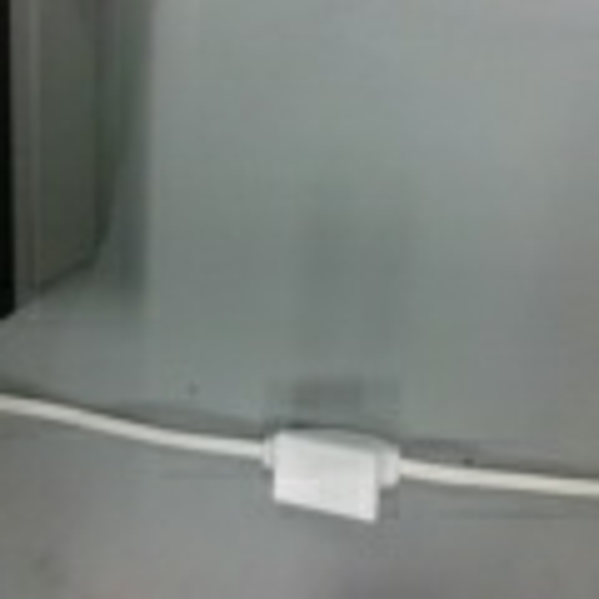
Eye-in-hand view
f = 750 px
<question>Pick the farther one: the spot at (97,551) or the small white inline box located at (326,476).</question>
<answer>the spot at (97,551)</answer>
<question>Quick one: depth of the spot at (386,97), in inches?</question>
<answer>11.5 in</answer>
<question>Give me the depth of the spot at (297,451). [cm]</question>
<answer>30.8 cm</answer>
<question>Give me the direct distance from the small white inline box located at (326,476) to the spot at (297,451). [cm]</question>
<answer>1.6 cm</answer>
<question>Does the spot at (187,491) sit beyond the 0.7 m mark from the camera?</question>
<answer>no</answer>
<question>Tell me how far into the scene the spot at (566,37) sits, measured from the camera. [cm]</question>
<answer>28.2 cm</answer>
